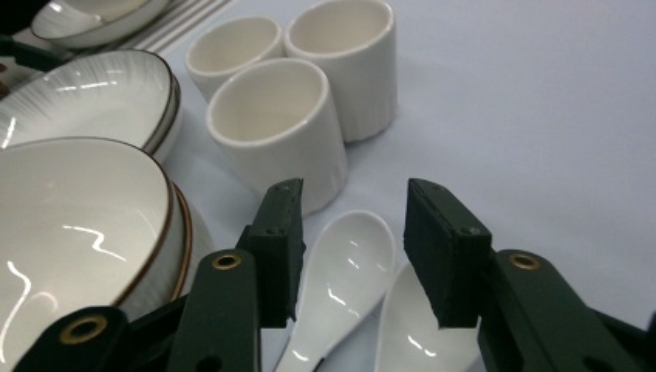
Query: Is point (365, 248) less than 0.3 m out from the lens? (Y/N)
Result: Y
Query: the depth at point (455, 296)? Round it.
Result: 0.07 m
Query: i need the depth for point (539, 279)
Round it.
Result: 0.06 m
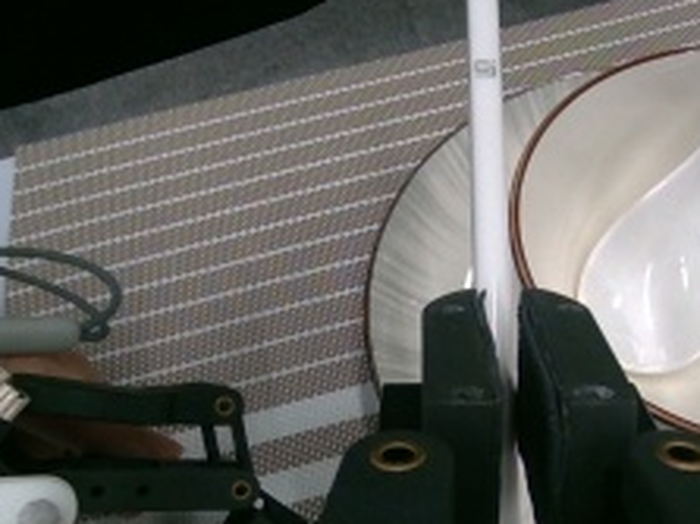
Query: Is point (80, 149) less than 0.7 m out from the lens? (Y/N)
Result: Y
Query: the depth at point (500, 290)? Round it.
Result: 0.11 m
Query: i need the depth for point (541, 434)
Round it.
Result: 0.08 m
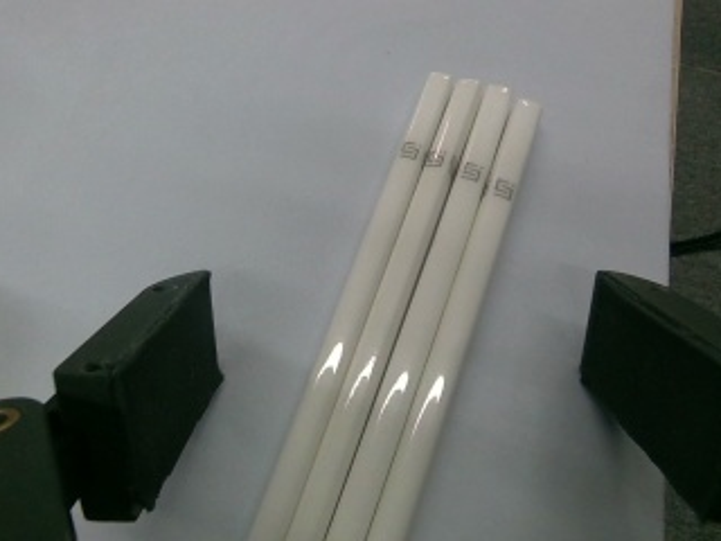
Query: Is point (156, 323) less than 0.1 m out from the lens? (Y/N)
Result: Y
Query: the depth at point (713, 492)? Round it.
Result: 0.06 m
Query: i need the depth for point (417, 336)
Round it.
Result: 0.10 m
